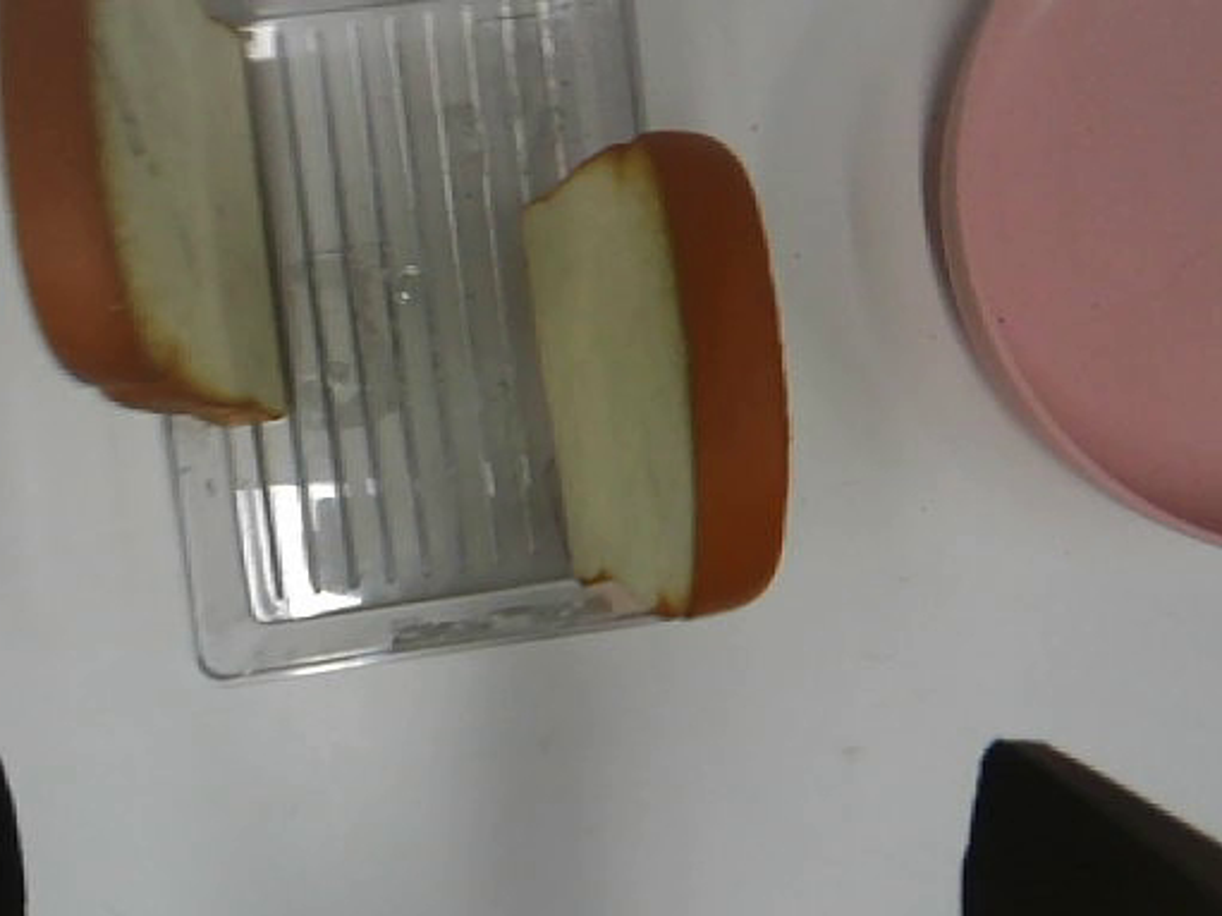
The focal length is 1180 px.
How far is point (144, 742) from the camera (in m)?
0.351
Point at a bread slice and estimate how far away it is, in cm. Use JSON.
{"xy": [649, 249], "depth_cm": 22.2}
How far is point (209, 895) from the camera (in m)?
0.355
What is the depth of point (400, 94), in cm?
34.1
